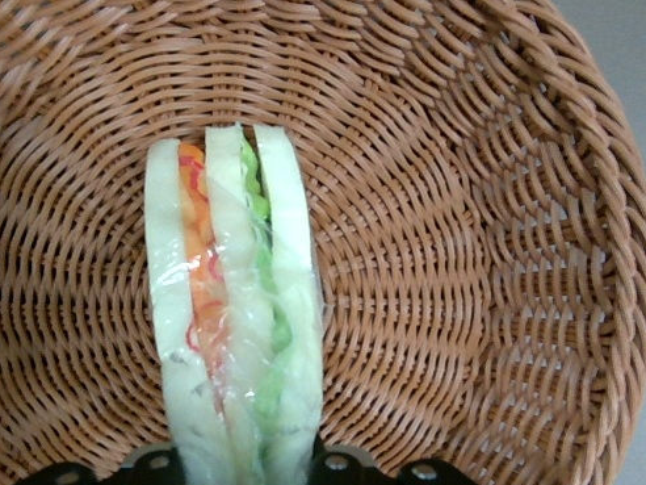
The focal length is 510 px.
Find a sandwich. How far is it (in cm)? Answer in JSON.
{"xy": [236, 330], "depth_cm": 13.8}
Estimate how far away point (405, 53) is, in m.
0.190
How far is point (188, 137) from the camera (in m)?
0.198
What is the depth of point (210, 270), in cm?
14.7
